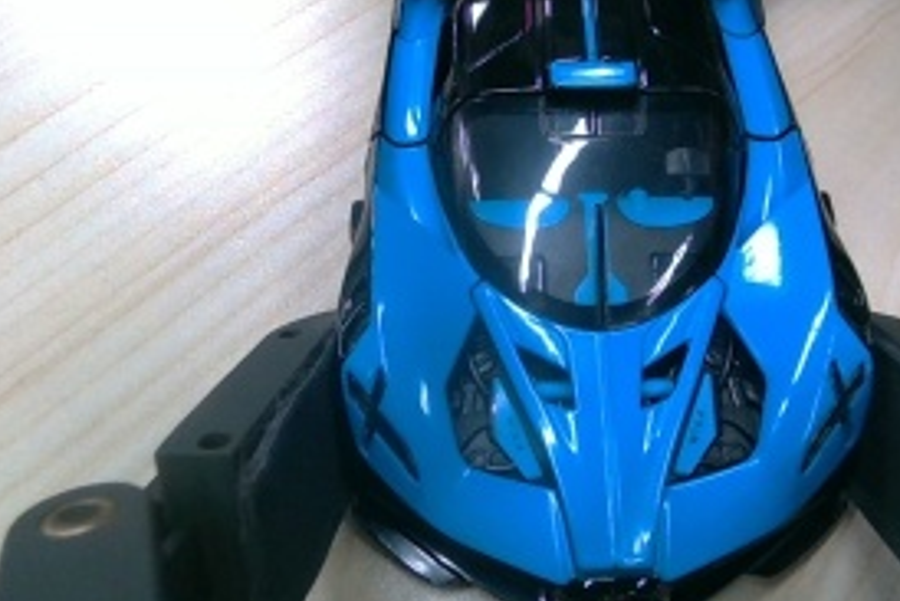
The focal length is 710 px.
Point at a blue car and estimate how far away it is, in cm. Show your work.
Position in the image: (606, 313)
Opposite edges: (349, 272), (855, 272)
Apparent size = 855 − 349 = 506 px
Physical size ≈ 5.9 cm
Depth = focal length × physical size / apparent size = 710 × 5.9 / 506 = 8.3 cm
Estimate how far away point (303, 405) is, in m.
0.073
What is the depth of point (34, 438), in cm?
10.7
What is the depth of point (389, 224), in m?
0.085
